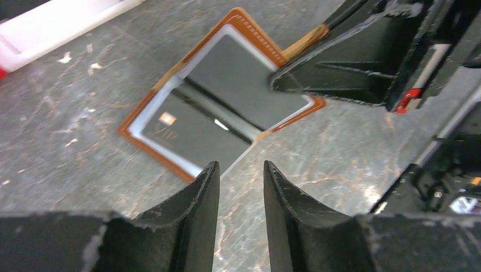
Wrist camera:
For the fingertips to be even with the brown leather @ (237, 18), the arm must advance 2.7 inches.
